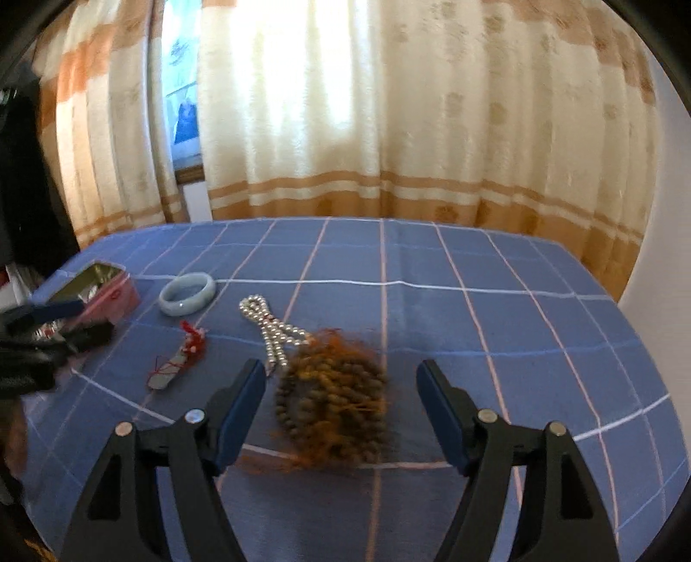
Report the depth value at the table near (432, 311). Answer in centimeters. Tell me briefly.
Close to 24.1 centimeters.
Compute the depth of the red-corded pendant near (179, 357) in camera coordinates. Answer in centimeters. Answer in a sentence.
It's 19.7 centimeters away.
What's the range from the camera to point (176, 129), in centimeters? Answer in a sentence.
Its depth is about 81.6 centimeters.
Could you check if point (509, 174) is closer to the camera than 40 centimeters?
no
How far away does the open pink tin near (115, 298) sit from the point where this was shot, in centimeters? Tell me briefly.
23.4 centimeters.
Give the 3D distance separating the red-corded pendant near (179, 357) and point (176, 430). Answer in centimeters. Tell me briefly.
approx 16.2 centimeters
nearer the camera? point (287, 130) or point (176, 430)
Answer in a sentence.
Pretty sure it's point (176, 430).
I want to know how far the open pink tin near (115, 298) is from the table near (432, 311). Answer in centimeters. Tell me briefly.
About 35.6 centimeters.
